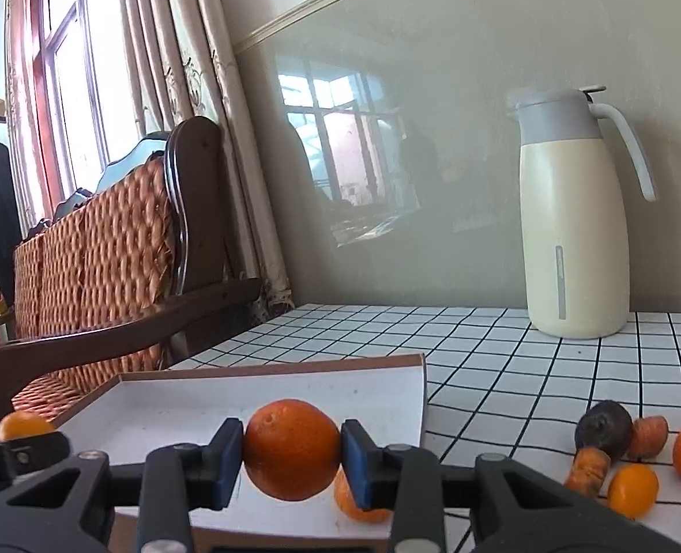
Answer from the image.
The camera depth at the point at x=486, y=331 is 50.8 centimetres.
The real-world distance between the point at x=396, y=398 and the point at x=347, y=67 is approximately 56.5 centimetres.
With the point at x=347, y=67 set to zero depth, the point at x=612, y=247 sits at -27.6 centimetres.
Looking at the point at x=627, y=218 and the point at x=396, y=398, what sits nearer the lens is the point at x=396, y=398.
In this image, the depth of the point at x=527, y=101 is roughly 42.3 centimetres.
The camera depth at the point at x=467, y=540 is 19.6 centimetres.
